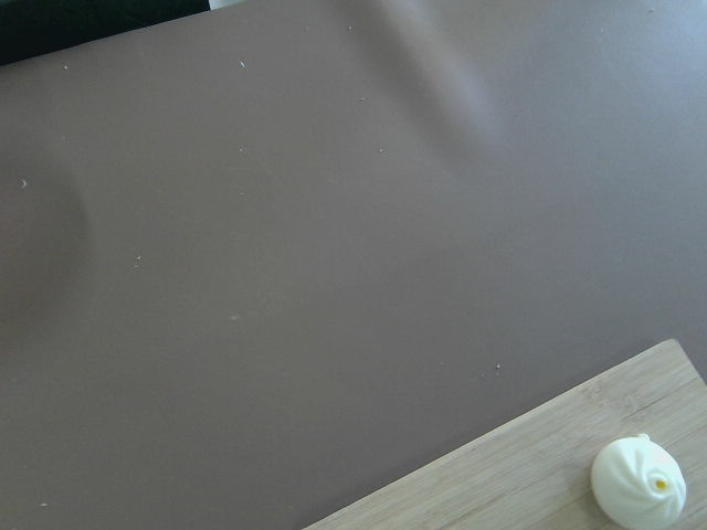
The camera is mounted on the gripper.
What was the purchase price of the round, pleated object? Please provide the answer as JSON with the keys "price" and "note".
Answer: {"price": null, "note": "The price cannot be determined from the photo."}
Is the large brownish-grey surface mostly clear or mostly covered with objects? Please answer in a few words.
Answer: Mostly clear
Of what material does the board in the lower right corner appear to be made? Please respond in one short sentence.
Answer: The board appears to be made of light-coloured wood or bamboo.
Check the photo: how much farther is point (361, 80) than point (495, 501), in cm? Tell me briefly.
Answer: Around 13.9 centimeters, I think.
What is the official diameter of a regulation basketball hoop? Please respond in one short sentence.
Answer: A regulation basketball hoop has an inside diameter of 18 inches, or approximately 46 centimetres.
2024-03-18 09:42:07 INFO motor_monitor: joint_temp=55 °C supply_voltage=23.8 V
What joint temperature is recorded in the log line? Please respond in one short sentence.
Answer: The recorded joint temperature is 55 °C.
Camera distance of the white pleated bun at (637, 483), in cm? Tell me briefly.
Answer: Maybe 33.8 centimeters.
